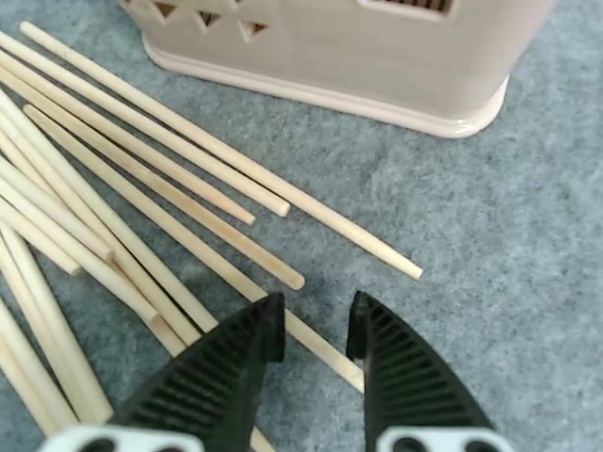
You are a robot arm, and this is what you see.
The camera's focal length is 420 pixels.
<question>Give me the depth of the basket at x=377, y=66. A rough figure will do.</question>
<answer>13 cm</answer>
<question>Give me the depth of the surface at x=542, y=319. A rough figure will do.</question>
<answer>14 cm</answer>
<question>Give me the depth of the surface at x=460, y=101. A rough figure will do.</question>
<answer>14 cm</answer>
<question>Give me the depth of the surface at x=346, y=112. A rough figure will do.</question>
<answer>16 cm</answer>
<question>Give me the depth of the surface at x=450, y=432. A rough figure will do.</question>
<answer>8 cm</answer>
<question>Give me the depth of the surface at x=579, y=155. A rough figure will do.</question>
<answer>15 cm</answer>
